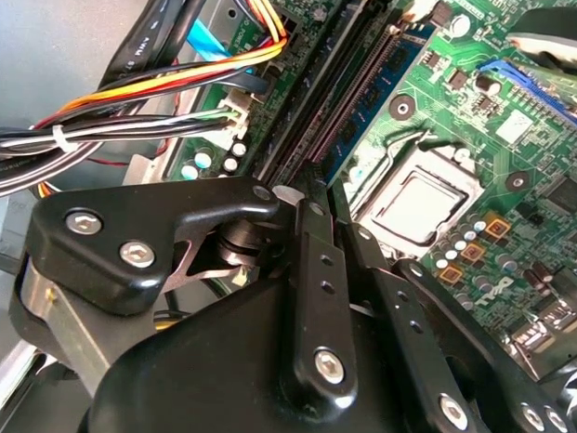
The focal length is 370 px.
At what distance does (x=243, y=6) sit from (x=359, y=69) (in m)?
0.059

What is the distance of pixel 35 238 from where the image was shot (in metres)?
0.069

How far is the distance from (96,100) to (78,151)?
2.3 cm

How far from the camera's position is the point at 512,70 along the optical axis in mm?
143

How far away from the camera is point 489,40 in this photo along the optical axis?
0.496 feet

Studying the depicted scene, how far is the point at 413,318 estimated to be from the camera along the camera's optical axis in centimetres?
9.0

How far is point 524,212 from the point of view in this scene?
0.192 m

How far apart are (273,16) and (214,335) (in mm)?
100

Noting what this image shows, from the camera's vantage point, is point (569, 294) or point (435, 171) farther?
point (569, 294)

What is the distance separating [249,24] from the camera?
0.495ft

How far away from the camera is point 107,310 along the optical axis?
7.1cm

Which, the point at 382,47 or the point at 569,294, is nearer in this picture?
the point at 382,47

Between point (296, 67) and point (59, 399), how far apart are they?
225mm

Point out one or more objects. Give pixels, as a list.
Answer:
- bundled orange-and-black cables (134,131)

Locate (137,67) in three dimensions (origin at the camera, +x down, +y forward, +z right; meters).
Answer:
(-0.046, 0.113, -0.047)

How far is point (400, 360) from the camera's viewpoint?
7.7 cm

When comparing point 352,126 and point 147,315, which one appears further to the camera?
point 352,126

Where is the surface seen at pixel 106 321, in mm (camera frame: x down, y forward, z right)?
(20, 69, -34)
